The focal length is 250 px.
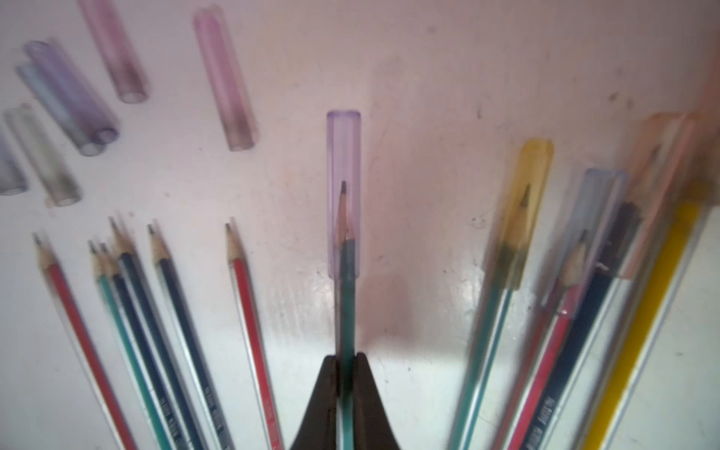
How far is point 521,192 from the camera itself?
0.292 ft

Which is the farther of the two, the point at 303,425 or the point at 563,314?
the point at 563,314

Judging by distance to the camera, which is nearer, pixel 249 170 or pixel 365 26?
pixel 365 26

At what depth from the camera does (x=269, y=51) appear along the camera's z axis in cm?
9.7

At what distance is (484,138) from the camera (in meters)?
0.088

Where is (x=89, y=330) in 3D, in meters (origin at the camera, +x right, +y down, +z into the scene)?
(-0.158, 0.060, 0.153)

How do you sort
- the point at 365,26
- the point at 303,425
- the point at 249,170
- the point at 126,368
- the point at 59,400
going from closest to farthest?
the point at 303,425, the point at 365,26, the point at 249,170, the point at 126,368, the point at 59,400

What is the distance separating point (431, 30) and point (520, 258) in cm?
8.2

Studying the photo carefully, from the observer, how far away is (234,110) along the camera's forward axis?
4.10 inches

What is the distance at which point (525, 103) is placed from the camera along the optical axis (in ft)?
0.274

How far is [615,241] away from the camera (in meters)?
0.086

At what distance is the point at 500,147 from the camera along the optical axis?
0.088 m

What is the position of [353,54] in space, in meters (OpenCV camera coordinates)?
(0.002, -0.057, 0.091)

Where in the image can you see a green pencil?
[345,312]

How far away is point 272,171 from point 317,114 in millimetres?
29

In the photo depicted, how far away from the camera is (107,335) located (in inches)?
5.94

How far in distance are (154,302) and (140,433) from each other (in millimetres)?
97

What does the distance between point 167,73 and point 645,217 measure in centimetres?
18.6
